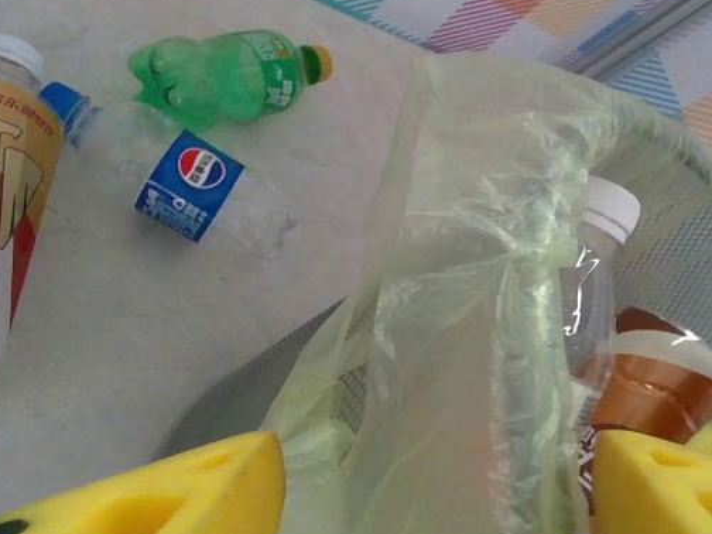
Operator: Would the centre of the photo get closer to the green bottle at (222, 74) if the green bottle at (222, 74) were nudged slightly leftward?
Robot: no
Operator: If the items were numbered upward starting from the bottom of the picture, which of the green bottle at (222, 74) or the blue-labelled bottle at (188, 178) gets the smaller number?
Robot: the blue-labelled bottle
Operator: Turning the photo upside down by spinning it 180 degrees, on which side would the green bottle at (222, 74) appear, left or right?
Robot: right
